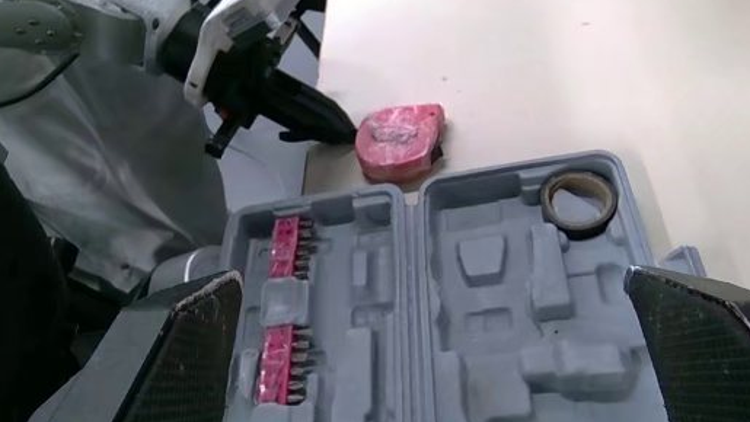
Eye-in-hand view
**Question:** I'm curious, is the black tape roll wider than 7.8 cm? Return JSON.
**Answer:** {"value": false}

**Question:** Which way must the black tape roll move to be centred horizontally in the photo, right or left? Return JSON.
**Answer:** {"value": "left"}

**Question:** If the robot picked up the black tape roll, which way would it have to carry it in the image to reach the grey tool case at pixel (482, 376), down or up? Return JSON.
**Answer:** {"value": "down"}

